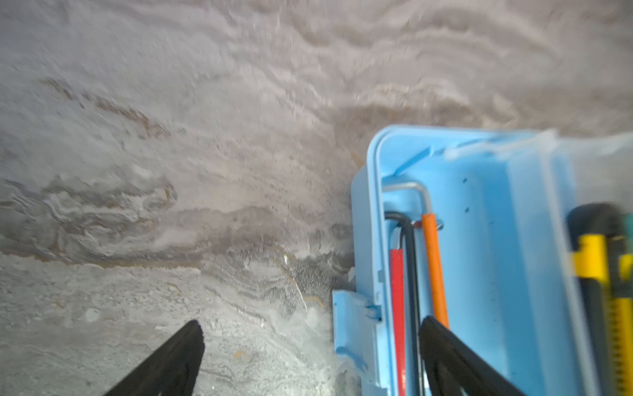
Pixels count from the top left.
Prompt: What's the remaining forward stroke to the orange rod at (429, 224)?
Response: It's 104 mm.

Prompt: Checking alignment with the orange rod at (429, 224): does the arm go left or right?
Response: I'd say right.

